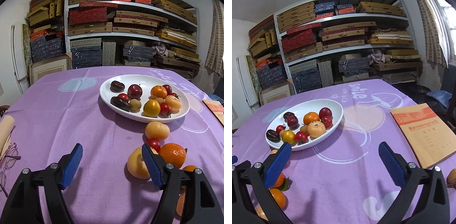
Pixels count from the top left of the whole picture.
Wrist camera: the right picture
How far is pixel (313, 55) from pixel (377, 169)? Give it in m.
1.371 m
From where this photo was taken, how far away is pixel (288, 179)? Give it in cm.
16.0 cm
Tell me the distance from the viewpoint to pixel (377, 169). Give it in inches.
6.5 in
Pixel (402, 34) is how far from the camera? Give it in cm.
100.9 cm
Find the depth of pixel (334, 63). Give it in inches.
53.5 in
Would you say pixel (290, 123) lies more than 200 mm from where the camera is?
Yes
